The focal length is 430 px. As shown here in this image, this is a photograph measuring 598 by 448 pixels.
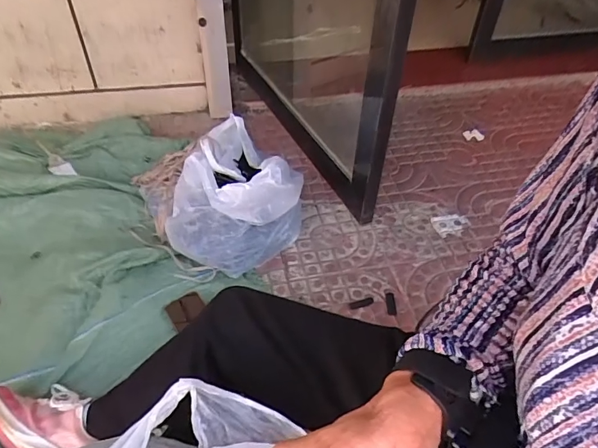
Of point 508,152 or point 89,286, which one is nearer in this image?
point 89,286

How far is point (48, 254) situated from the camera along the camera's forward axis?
1.016 m

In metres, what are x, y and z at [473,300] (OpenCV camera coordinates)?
(0.138, 0.061, 0.344)

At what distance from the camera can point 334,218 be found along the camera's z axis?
1.214 metres

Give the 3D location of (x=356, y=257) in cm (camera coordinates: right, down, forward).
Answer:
(14.3, 8.4, 108.8)

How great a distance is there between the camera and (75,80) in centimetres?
133.2

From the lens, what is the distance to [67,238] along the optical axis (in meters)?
1.071

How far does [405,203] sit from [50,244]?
3.111 ft

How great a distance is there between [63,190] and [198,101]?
611 mm

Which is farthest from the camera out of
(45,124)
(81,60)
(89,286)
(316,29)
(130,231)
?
(316,29)

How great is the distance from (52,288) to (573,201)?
3.267 ft

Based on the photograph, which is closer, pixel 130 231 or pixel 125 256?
pixel 125 256

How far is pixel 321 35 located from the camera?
7.350 ft

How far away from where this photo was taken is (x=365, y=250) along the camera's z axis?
1105 mm

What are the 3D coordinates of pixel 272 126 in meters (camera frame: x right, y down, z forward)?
(-0.093, -0.348, 1.538)

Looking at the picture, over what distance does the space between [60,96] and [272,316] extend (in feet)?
3.895

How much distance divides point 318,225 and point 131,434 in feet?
2.735

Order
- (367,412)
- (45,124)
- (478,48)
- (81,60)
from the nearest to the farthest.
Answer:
(367,412)
(81,60)
(45,124)
(478,48)

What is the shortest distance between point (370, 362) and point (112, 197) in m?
0.857

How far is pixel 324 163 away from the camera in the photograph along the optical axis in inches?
47.43

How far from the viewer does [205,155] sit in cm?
106.7

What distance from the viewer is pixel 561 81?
1.888 meters

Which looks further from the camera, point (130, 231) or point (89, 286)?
point (130, 231)
